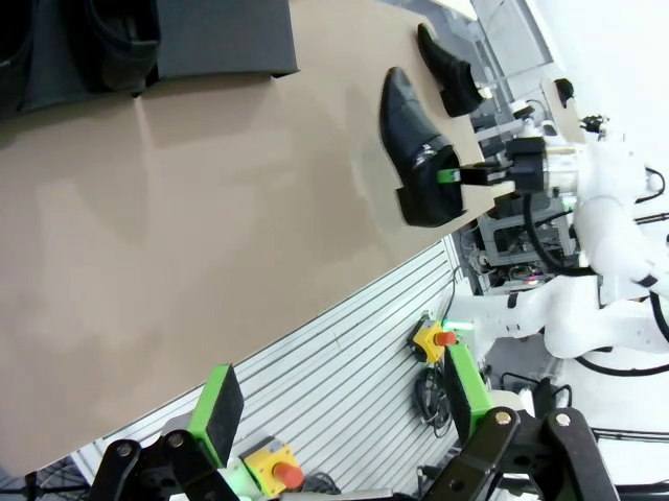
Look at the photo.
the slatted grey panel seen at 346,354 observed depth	76.2 centimetres
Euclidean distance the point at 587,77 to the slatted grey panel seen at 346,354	350.1 centimetres
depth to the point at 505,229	269.1 centimetres
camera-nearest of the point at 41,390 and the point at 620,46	the point at 41,390
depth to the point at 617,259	42.8 centimetres
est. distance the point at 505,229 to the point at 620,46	208.4 centimetres
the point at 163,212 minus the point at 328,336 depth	-32.3 centimetres
